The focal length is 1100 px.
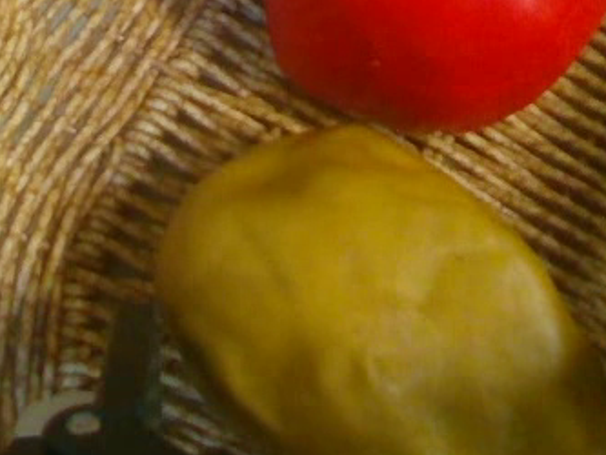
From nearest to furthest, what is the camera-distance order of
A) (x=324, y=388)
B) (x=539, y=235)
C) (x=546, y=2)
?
(x=324, y=388) < (x=546, y=2) < (x=539, y=235)

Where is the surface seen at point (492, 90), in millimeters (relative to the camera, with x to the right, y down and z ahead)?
(35, -25, 206)

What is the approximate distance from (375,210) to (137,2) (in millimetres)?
81

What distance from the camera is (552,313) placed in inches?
7.26

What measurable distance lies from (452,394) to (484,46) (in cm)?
6.2

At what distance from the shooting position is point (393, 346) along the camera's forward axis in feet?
0.573

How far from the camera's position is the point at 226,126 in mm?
235

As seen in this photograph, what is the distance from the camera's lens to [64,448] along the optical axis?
4.83 inches

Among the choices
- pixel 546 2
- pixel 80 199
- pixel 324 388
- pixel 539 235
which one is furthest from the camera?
pixel 539 235

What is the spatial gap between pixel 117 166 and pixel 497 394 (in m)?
0.092

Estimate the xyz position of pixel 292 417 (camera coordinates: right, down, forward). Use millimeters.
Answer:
(-2, 30, 177)

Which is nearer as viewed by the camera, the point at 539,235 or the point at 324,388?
the point at 324,388

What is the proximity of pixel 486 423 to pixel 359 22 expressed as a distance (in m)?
0.071

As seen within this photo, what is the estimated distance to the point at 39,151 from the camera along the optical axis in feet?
0.713

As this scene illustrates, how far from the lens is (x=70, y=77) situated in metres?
0.221

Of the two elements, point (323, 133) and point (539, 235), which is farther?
point (539, 235)

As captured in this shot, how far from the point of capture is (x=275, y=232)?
0.181 metres

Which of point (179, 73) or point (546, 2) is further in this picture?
point (179, 73)

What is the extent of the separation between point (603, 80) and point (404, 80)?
0.074 meters

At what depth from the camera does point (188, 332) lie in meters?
0.183

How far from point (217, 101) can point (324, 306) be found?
7.4 centimetres

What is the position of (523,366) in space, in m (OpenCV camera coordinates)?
(0.034, 0.022, 0.180)

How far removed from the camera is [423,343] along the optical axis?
17.6 cm
